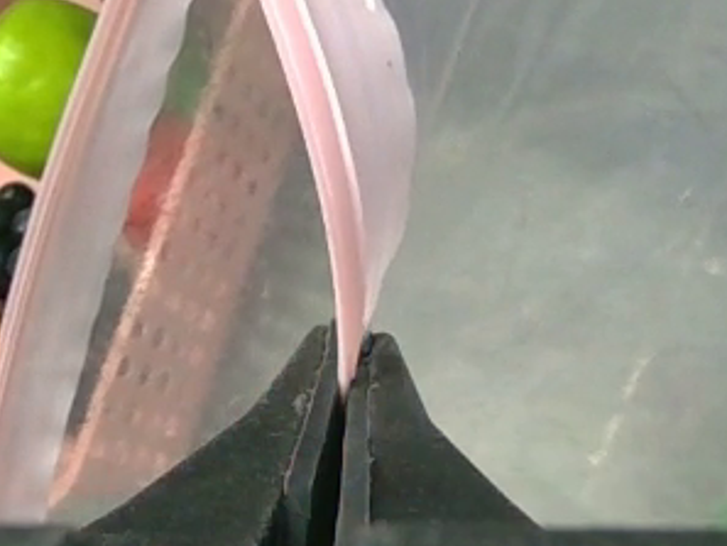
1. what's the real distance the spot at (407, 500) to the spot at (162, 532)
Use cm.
Approx. 2.0 cm.
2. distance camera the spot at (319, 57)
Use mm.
Approx. 116 mm.
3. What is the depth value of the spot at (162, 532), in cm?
Approx. 7.9 cm.
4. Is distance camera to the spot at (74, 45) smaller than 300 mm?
Nope.
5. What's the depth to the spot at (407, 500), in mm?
Approx. 86 mm.
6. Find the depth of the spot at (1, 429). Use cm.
Approx. 18.9 cm.
